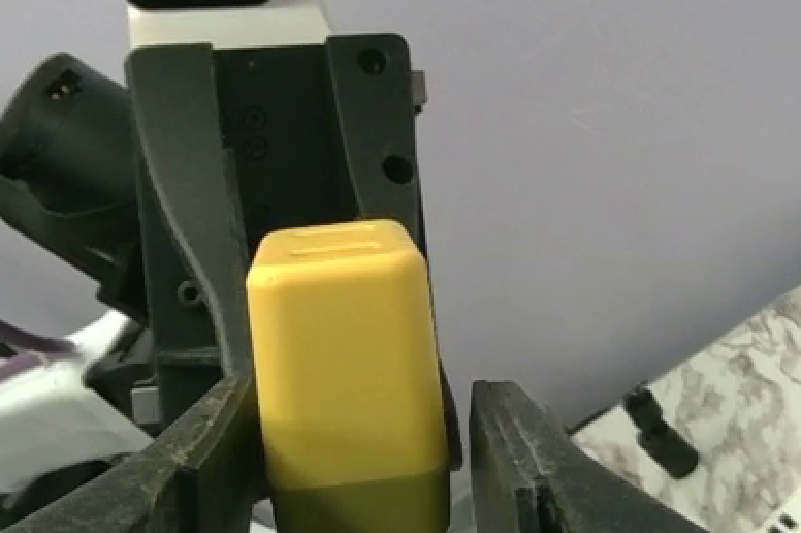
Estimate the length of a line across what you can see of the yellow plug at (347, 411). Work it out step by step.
Actual size ~ 2.6 cm
Endpoints: (262, 422), (442, 401)
Apparent size = sqrt((442 - 262)**2 + (422 - 401)**2) = 181 px
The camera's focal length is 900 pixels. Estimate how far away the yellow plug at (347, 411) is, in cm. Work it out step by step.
Distance = focal length * actual size / apparent size = 900 * 2.6 / 181 = 12.9 cm
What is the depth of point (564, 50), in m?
0.65
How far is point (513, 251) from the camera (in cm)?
73.5
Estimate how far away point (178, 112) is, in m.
0.21
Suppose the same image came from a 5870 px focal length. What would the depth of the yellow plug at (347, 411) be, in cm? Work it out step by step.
Distance = focal length * actual size / apparent size = 5870 * 2.6 / 181 = 84.3 cm
